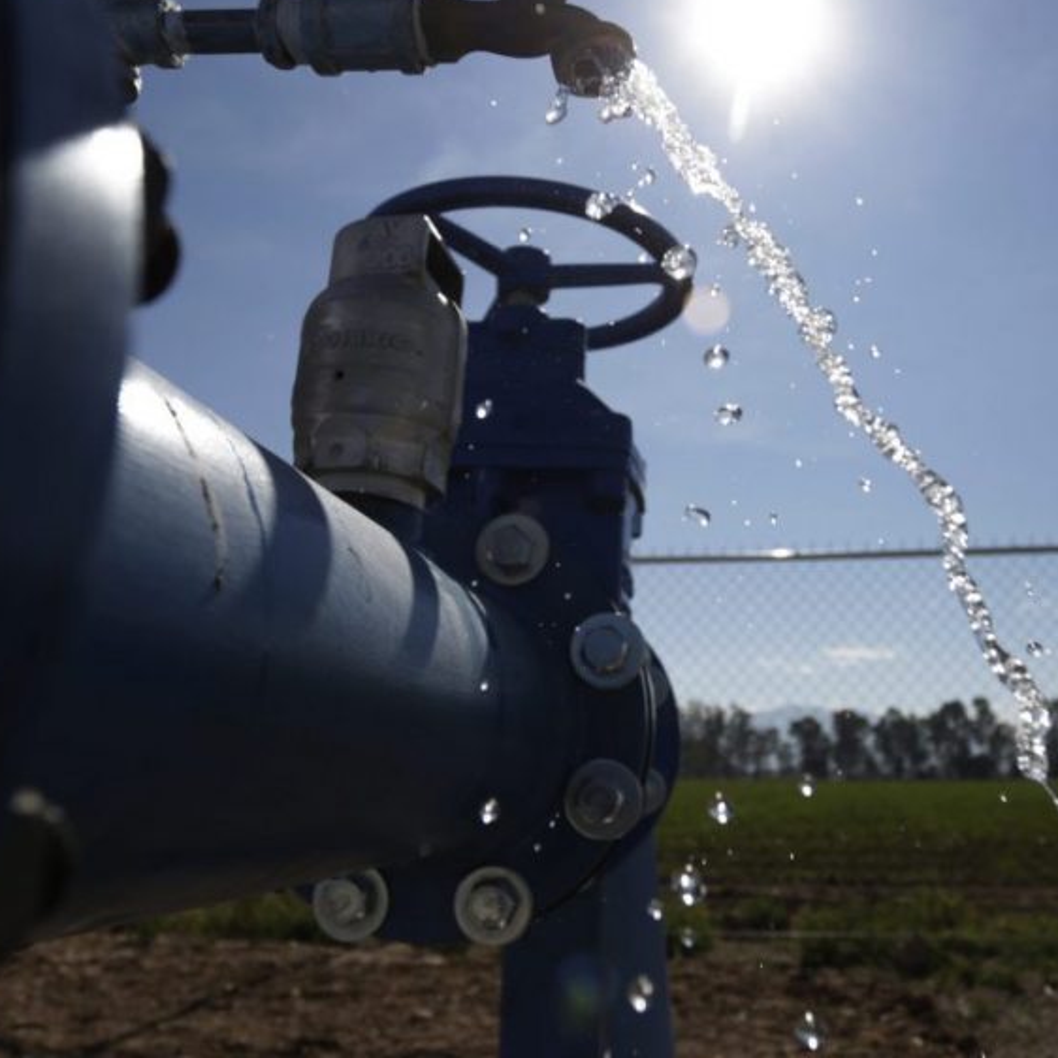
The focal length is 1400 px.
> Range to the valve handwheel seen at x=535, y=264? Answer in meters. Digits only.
1.35
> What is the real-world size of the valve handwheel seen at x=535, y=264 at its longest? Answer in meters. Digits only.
0.30
